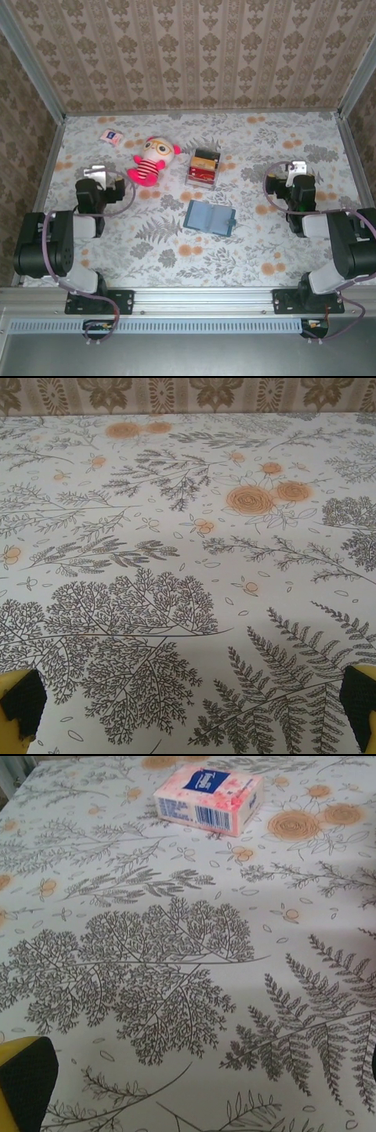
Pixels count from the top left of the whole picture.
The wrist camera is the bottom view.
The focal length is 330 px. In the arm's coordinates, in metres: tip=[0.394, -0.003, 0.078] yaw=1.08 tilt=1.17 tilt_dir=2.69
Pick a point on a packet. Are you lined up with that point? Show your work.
Packet: at (209, 799)
Going straight down, the gripper lands at: (225, 1104)
Gap right in the image ≈ -0.002 m
Gap up in the image ≈ 0.199 m
Image right, in the arm's axes = (cos(yaw), sin(yaw)) = (cos(1.08), sin(1.08)) = (0.471, 0.882)
Image up, in the arm's axes = (-sin(yaw), cos(yaw)) = (-0.882, 0.471)
Move = gap right × image right + gap up × image up = -0.002 × (0.471, 0.882) + 0.199 × (-0.882, 0.471) = (-0.176, 0.092) m
New position = tip + move = (0.394, -0.003) + (-0.176, 0.092) = (0.218, 0.089) m
Length of the move = √((-0.176)² + 0.092²) = 0.199 m
Lined up (within 0.02 m)? 0.199 ≥ 0.02, so no
